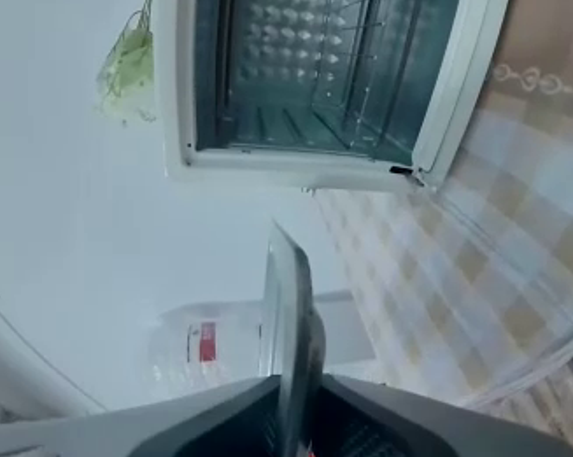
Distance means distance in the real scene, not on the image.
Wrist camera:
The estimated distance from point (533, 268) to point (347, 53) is 39.6 centimetres.
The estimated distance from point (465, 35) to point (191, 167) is 25.3 centimetres.
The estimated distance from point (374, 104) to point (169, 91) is 25.1 centimetres.
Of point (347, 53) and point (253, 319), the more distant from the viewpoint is point (253, 319).
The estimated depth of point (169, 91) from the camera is 17.6 centimetres.
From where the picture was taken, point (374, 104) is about 31.9 centimetres away.
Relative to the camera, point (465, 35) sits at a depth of 16.7 centimetres.
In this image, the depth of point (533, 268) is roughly 14.4 centimetres.
